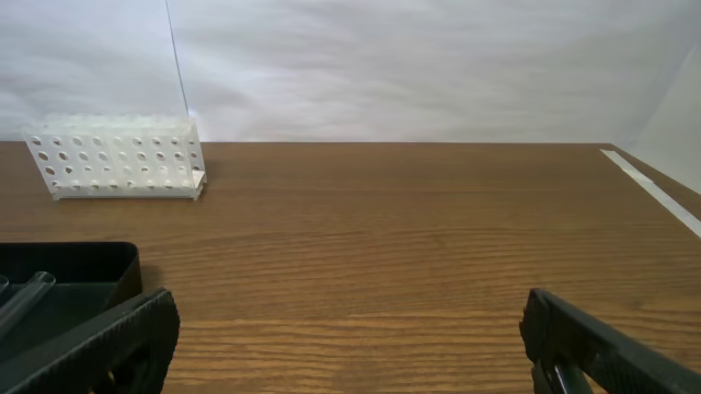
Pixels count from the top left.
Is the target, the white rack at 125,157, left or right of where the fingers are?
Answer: For the white rack at 125,157, it's left.
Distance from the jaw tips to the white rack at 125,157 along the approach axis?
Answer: 299 millimeters.
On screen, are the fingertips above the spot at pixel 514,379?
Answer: Yes.
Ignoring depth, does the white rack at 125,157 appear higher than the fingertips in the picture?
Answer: Yes.
